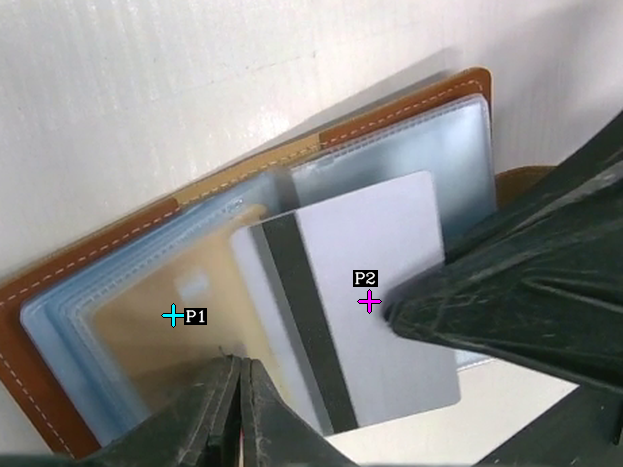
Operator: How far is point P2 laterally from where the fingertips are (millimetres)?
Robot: right: 38
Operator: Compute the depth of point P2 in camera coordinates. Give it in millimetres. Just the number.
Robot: 154
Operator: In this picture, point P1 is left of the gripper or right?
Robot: left
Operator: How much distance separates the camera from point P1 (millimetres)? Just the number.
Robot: 139
